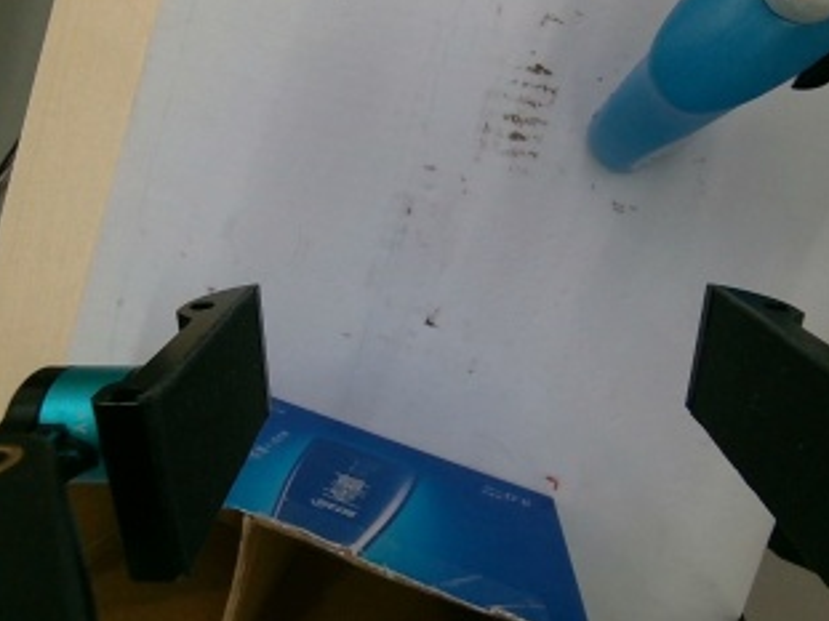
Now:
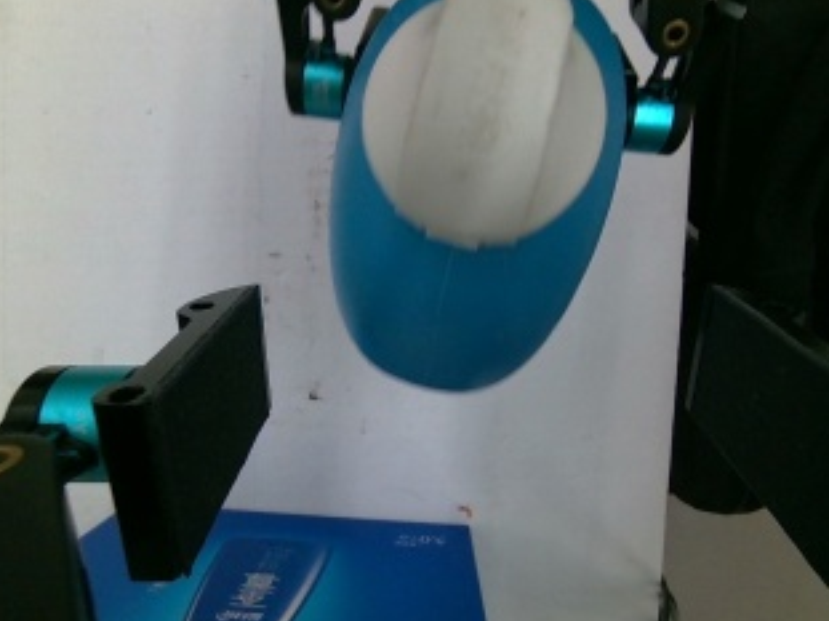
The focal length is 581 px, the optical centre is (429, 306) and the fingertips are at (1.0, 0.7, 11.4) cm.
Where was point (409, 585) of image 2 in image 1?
[497, 532]
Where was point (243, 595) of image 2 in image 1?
[335, 490]
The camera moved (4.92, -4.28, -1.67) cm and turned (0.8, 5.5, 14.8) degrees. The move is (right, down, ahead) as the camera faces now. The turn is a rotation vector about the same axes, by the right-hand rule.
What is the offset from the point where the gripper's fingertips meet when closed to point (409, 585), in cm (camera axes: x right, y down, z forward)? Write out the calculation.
Match in image 1: (497, 532)
Lens distortion: small
With the camera's turn undone = (497, 532) rotated by (-0.8, -5.5, -14.8) degrees = (498, 521)
Shift in x = 498 - 409 = 89 px
Pixels from centre = 498 - 429 = 69 px
Depth = (focal length * move right - pixels from centre * move ahead) / shift = (581 * 4.92 - 69 * (-1.67)) / 89 = (2858.52 - (-115.23)) / 89 = 2973.75 / 89 = 33.4 cm
Right of the camera = (x - centre x) * depth / focal length = (409 - 429) * 33.4 / 581 = -1.1 cm
Down from the camera = (y - centre y) * depth / focal length = (585 - 306) * 33.4 / 581 = 16.0 cm
From the fingertips = (right, down, depth) - fingertips = (-1.1, 16.0, 33.4) - (1.0, 0.7, 11.4) = (-2.1, 15.3, 22.0) cm
Between the fingers? no
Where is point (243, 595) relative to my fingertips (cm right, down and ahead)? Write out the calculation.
Match in image 1: (335, 490)
Lens distortion: small
With the camera's turn undone = (335, 490) rotated by (-0.8, -5.5, -14.8) degrees = (330, 528)
Shift in x = 330 - 243 = 87 px
Pixels from centre = 330 - 429 = -99 px
Depth = (focal length * move right - pixels from centre * move ahead) / shift = (581 * 4.92 - (-99) * (-1.67)) / 87 = (2858.52 - 165.33) / 87 = 2693.19 / 87 = 31.0 cm
Right of the camera ≈ -10.0 cm
Down from the camera ≈ 15.6 cm
From the fingertips = (right, down, depth) - fingertips = (-10.0, 15.6, 31.0) - (1.0, 0.7, 11.4) = (-11.0, 14.9, 19.6) cm
Between the fingers? no
